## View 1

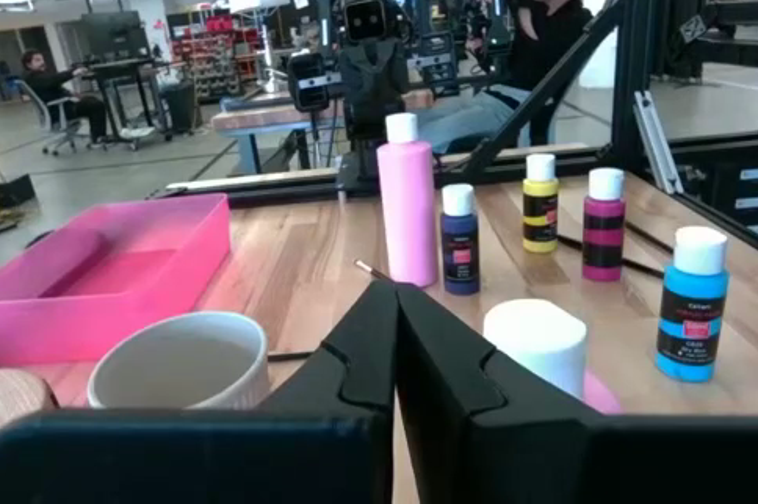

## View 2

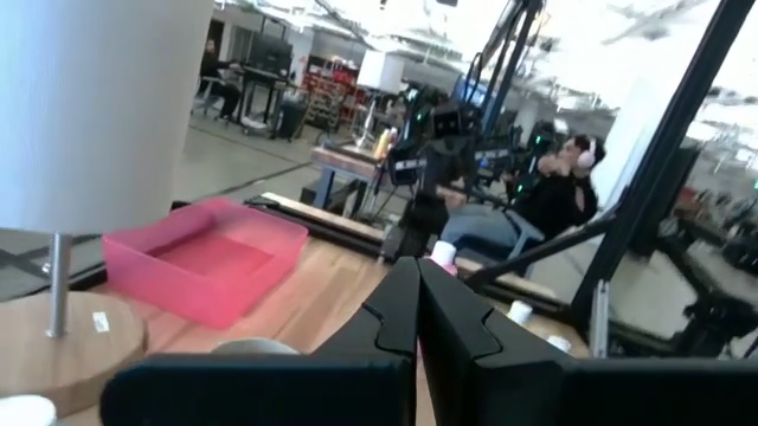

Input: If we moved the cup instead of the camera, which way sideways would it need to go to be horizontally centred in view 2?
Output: right
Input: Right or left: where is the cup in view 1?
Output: left
